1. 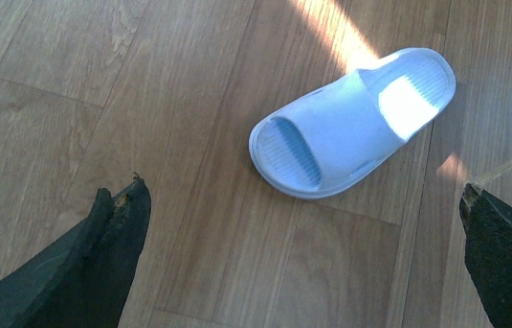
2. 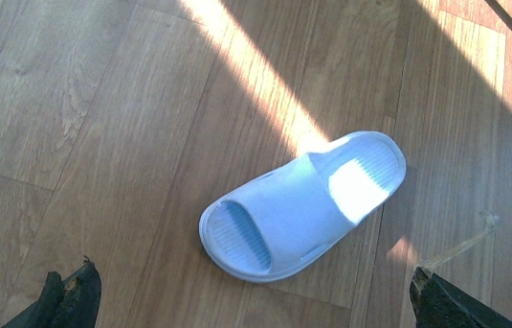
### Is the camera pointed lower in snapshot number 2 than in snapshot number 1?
no

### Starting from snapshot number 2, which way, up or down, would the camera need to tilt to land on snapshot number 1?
down

